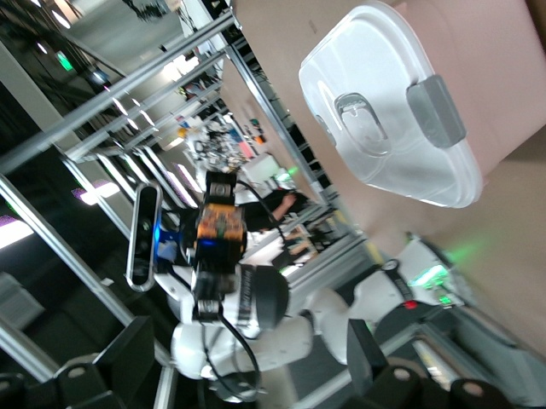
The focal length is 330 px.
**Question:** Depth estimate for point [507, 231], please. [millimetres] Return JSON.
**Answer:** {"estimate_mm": 566}

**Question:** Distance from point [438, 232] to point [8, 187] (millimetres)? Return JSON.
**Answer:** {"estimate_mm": 1586}

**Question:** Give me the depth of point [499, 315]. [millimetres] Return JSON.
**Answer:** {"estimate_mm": 793}

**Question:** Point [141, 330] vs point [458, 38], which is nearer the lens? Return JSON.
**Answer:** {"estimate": "point [141, 330]"}

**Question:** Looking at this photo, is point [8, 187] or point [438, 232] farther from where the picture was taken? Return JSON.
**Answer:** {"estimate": "point [8, 187]"}

